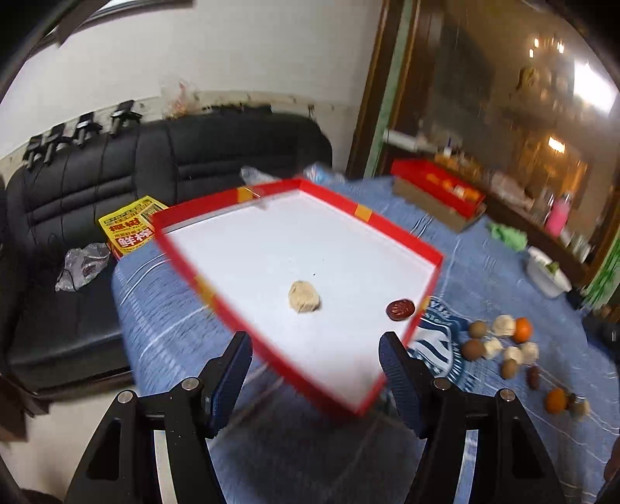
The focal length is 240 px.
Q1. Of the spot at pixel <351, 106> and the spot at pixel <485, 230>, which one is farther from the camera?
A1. Of the spot at pixel <485, 230> and the spot at pixel <351, 106>, the one farther from the camera is the spot at pixel <351, 106>.

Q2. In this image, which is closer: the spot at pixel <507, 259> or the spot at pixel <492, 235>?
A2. Between the spot at pixel <492, 235> and the spot at pixel <507, 259>, the nearer to the camera turns out to be the spot at pixel <507, 259>.

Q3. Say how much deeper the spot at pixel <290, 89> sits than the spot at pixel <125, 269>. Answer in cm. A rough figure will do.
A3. The offset in depth of the spot at pixel <290, 89> relative to the spot at pixel <125, 269> is 90 cm.

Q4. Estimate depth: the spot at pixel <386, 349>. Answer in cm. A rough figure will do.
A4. The depth of the spot at pixel <386, 349> is 11 cm.

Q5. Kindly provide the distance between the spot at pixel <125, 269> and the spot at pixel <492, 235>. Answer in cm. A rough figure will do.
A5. The estimated distance from the spot at pixel <492, 235> to the spot at pixel <125, 269> is 78 cm.

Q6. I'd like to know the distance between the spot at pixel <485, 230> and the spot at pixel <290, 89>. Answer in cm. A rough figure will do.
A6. A straight line from the spot at pixel <485, 230> to the spot at pixel <290, 89> would be 129 cm long.

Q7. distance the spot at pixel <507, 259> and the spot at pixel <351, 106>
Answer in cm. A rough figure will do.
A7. From the spot at pixel <507, 259> to the spot at pixel <351, 106> it is 153 cm.

